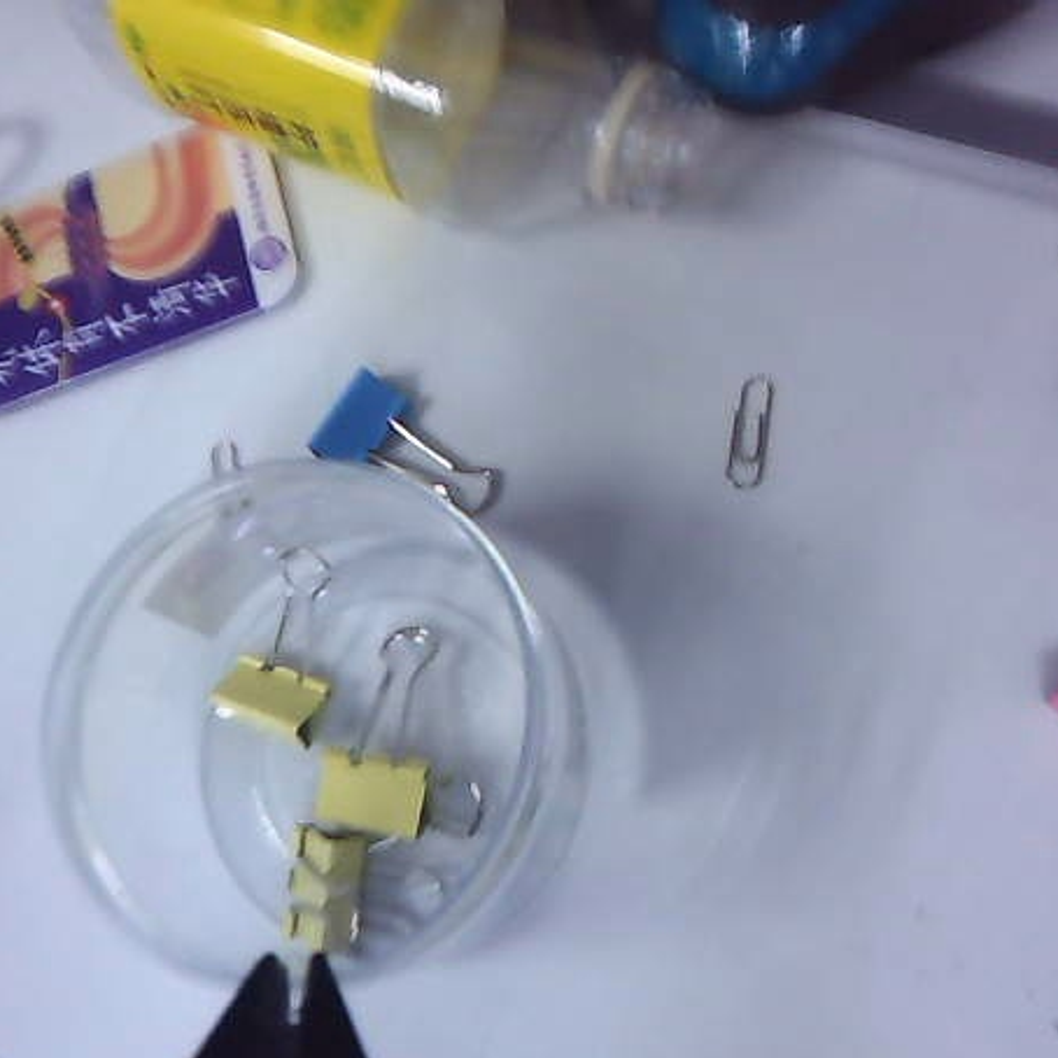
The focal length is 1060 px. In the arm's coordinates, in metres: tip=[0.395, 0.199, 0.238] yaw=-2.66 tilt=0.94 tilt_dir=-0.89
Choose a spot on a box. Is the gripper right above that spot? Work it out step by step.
Box: at (110, 702)
Going straight down, the gripper lands at: (553, 969)
Gap right in the picture ≈ -0.114 m
Gap up in the picture ≈ 0.063 m
Picture right, in the arm's axes = (cos(yaw), sin(yaw)) = (cos(-2.66), sin(-2.66)) = (-0.886, -0.463)
Picture up, in the arm's axes = (-sin(yaw), cos(yaw)) = (0.463, -0.886)
Move = gap right · picture right + gap up · picture up = -0.114 · (-0.886, -0.463) + 0.063 · (0.463, -0.886) = (0.130, -0.003) m
New position = tip + move = (0.395, 0.199) + (0.130, -0.003) = (0.525, 0.196) m
Length of the move = √(0.130² + (-0.003)²) = 0.130 m
Lined up (within 0.02 m)? 0.130 ≥ 0.02, so no
